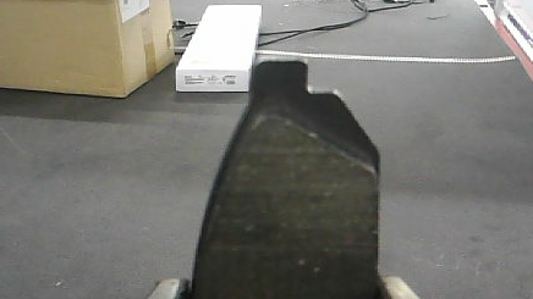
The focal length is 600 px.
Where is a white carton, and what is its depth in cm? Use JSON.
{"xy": [220, 44], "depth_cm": 124.4}
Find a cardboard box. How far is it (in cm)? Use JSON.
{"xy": [21, 15], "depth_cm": 105.6}
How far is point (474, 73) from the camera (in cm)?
120.5
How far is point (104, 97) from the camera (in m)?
1.100
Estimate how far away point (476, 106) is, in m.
1.046
